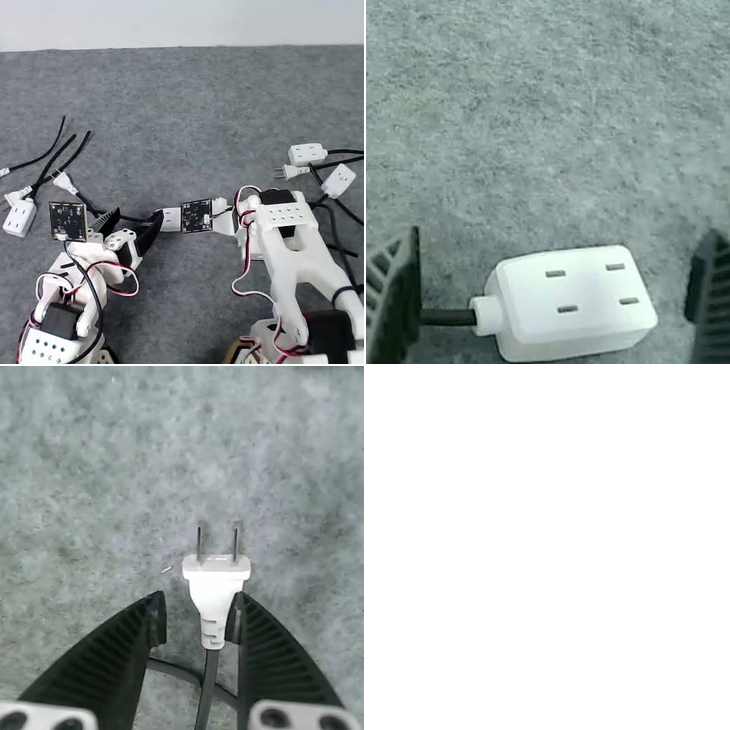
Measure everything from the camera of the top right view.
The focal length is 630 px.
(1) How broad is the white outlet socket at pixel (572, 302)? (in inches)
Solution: 1.3
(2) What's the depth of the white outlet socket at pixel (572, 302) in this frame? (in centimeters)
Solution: 19.1
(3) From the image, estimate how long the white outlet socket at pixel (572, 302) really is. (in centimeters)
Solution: 5.5
